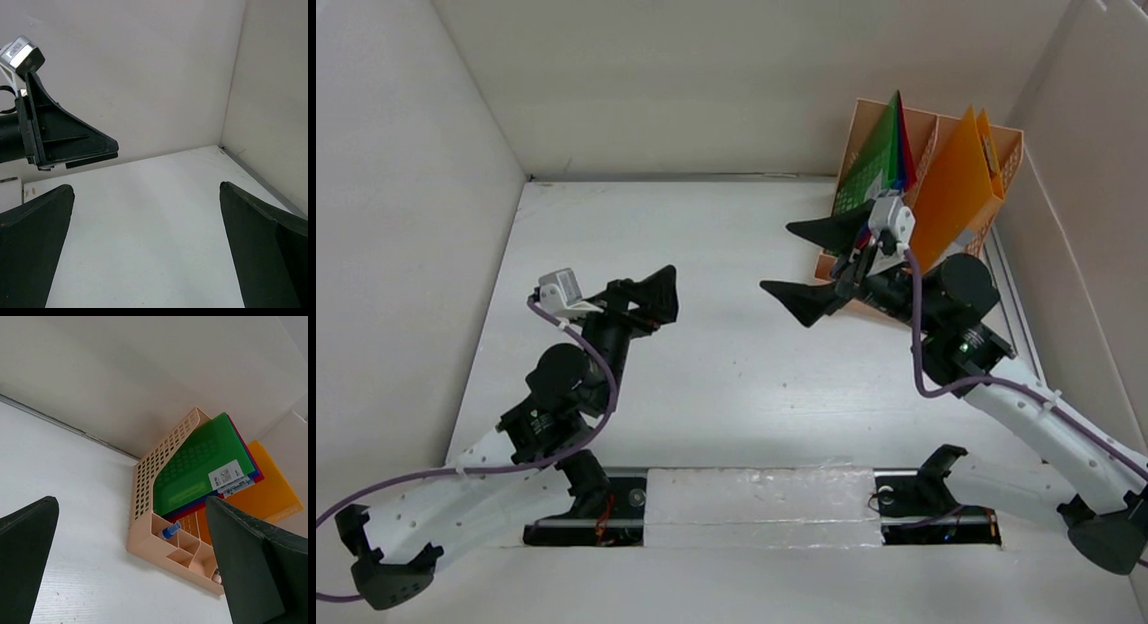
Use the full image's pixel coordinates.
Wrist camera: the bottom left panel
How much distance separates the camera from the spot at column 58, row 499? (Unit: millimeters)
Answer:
526 mm
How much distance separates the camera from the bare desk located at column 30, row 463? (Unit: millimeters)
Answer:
536 mm
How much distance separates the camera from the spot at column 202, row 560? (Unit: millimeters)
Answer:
670 mm
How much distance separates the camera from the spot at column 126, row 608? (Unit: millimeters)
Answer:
476 mm
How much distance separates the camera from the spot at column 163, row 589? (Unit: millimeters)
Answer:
569 mm
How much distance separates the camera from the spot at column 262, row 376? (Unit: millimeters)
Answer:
785 mm
